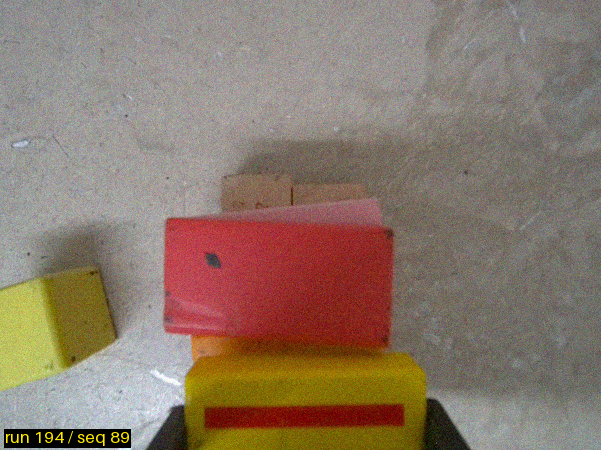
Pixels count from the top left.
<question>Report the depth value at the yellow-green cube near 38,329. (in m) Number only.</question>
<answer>0.114</answer>
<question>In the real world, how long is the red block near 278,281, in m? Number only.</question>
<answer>0.060</answer>
